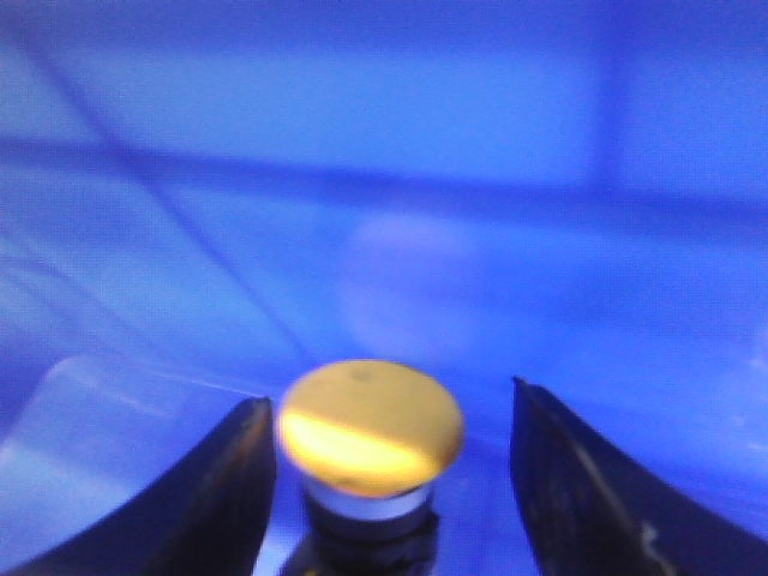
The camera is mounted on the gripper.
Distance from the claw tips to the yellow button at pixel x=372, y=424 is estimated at 0.006 m.
